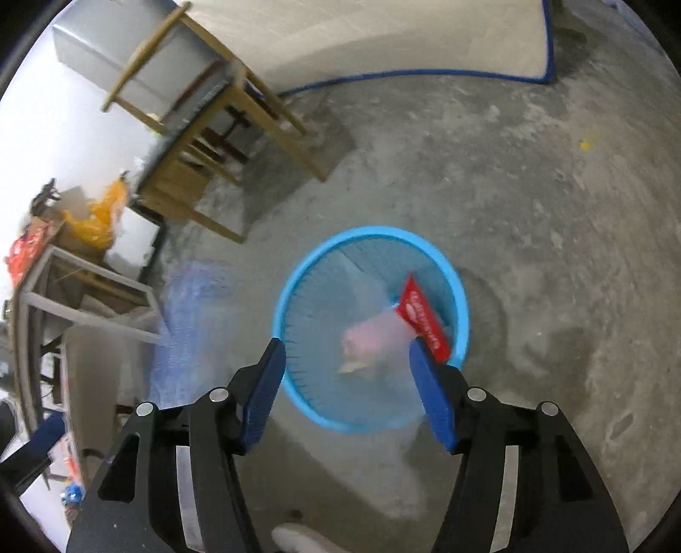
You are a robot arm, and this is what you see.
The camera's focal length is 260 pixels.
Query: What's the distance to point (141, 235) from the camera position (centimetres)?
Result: 113.4 centimetres
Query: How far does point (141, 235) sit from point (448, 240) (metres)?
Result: 1.525 metres
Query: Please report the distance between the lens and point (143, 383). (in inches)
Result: 33.2 inches
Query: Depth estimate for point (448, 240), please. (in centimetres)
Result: 49.3 centimetres
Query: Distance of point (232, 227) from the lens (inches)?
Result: 34.3 inches
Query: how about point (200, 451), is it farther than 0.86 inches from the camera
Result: yes
